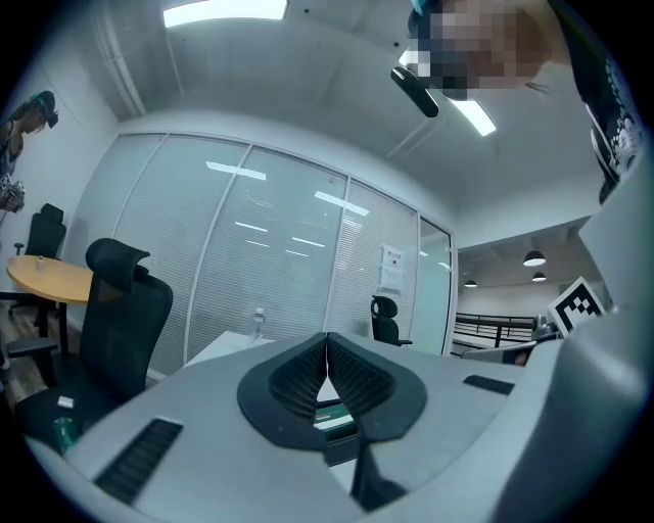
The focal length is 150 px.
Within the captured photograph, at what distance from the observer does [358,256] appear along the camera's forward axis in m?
1.458

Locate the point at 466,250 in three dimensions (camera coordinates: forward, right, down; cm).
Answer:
(207.1, 237.0, -14.9)

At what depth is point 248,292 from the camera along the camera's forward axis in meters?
1.094

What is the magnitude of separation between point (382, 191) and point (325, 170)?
0.718 meters

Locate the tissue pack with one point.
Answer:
[333,414]

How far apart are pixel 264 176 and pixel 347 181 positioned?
2.823 ft

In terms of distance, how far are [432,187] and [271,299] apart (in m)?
2.890

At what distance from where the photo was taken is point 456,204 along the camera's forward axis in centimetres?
232.8

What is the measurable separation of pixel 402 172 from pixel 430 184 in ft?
2.271

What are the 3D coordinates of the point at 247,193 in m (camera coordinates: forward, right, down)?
(1.196, -0.680, -0.575)

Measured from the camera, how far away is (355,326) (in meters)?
1.343

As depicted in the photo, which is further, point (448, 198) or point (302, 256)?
point (448, 198)

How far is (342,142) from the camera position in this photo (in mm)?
1663

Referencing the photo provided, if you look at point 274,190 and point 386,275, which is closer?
point 274,190

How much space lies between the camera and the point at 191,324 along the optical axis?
0.902 metres

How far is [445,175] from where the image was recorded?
241.4 cm

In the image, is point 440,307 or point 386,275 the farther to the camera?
point 440,307

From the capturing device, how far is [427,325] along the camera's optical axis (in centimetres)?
173.4
